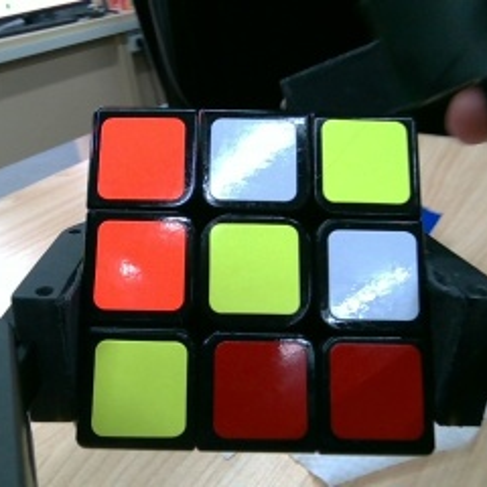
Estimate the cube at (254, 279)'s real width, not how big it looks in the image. 0.061 metres
